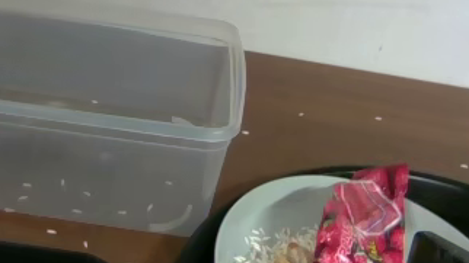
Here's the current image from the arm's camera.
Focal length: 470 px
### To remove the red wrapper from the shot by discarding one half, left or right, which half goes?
right

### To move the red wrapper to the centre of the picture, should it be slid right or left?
left

